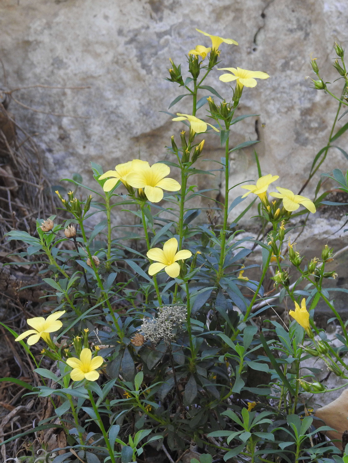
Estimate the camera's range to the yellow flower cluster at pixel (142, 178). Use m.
0.417 m.
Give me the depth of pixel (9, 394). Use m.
0.586 m.
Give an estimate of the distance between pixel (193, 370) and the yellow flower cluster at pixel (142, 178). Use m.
0.152 m.
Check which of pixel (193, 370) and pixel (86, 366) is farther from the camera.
Pixel (193, 370).
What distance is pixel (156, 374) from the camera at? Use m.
0.481 m.
